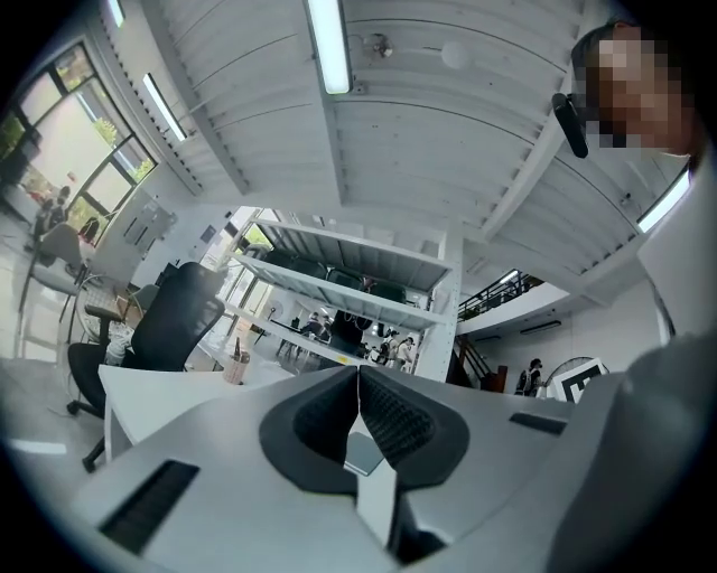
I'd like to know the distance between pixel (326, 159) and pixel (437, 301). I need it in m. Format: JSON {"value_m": 1.97}
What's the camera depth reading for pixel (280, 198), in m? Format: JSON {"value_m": 2.62}
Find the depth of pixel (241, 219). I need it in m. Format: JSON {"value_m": 5.02}
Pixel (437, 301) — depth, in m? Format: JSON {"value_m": 1.55}
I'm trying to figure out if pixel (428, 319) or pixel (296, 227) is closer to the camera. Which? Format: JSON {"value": "pixel (428, 319)"}
